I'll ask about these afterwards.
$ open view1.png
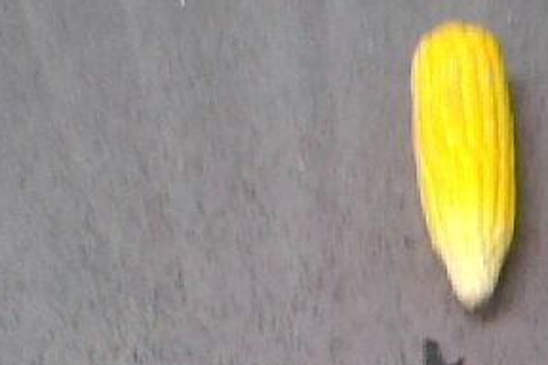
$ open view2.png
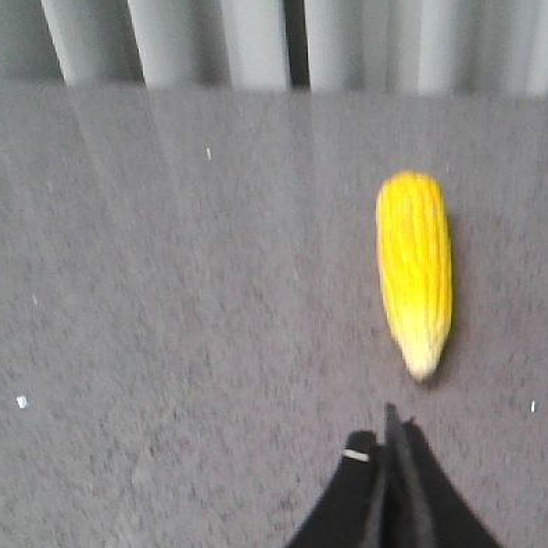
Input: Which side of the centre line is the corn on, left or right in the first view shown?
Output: Right.
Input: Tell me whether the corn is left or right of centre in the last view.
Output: Right.
